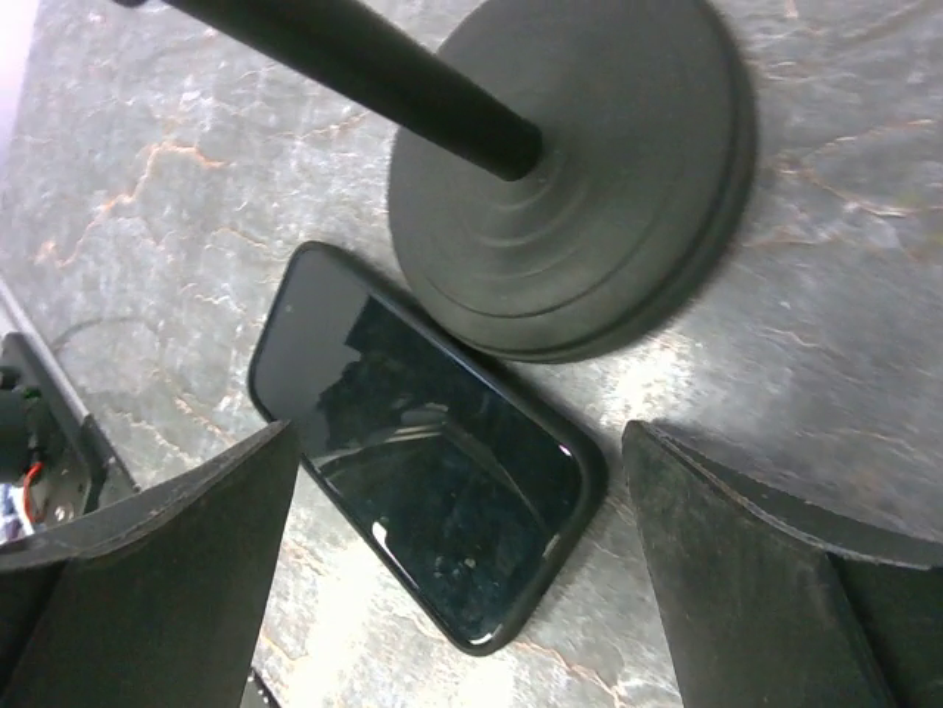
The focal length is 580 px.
How far should you strafe to line up with the phone at x=469, y=486, in centimeters? Digits only. Positive means left.

-0.2

